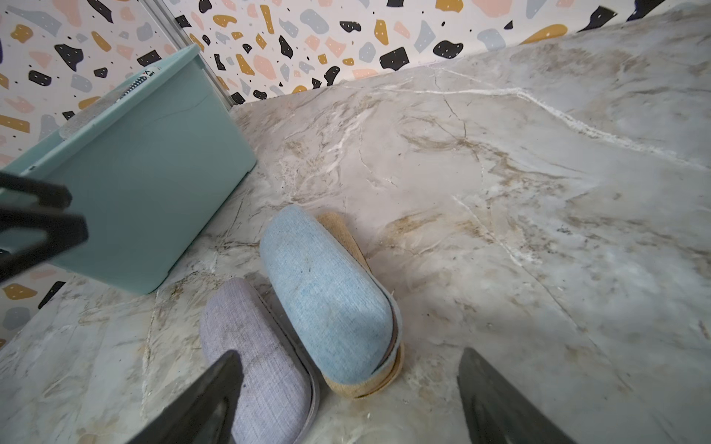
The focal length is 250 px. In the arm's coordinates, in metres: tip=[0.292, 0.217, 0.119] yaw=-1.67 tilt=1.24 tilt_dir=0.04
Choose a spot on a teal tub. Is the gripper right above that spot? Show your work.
Teal tub: at (152, 167)
Spot straight below the gripper: (409, 409)
Error right in the picture ≈ -0.264 m
Error up in the picture ≈ 0.226 m
Picture right, in the arm's axes = (cos(yaw), sin(yaw)) = (cos(-1.67), sin(-1.67)) = (-0.099, -0.995)
Picture up, in the arm's axes = (-sin(yaw), cos(yaw)) = (0.995, -0.099)
Move = error right · picture right + error up · picture up = -0.264 · (-0.099, -0.995) + 0.226 · (0.995, -0.099) = (0.251, 0.240) m
Goal = tip + move = (0.292, 0.217) + (0.251, 0.240) = (0.543, 0.457) m
Distance to move = √(0.251² + 0.240²) = 0.347 m
Lined up (within 0.02 m)? 0.347 ≥ 0.02, so no
